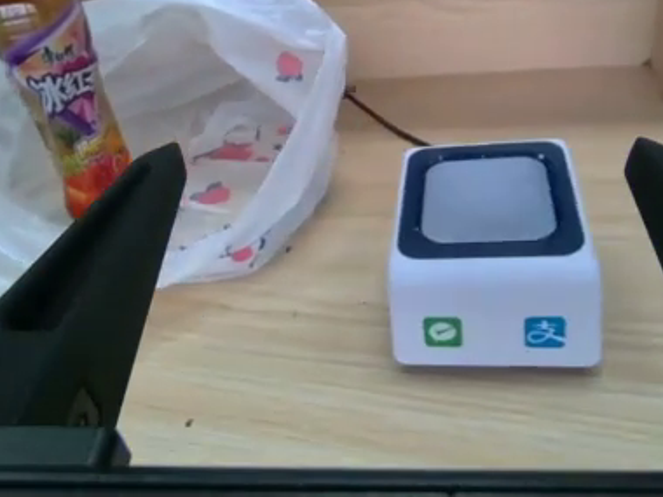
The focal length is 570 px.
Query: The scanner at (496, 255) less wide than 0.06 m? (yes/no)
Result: no
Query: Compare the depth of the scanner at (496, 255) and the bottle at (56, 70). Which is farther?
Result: the bottle
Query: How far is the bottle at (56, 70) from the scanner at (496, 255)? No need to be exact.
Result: 0.32 m
